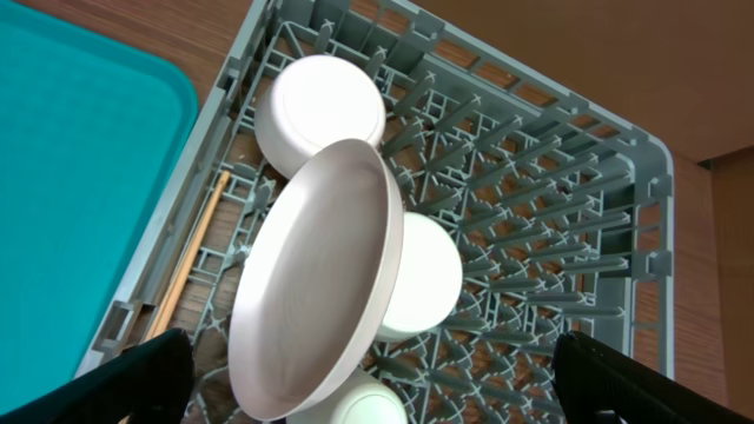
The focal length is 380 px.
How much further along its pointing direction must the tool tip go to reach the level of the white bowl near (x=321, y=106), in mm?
247
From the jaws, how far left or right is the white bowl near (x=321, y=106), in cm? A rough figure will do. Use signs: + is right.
-4
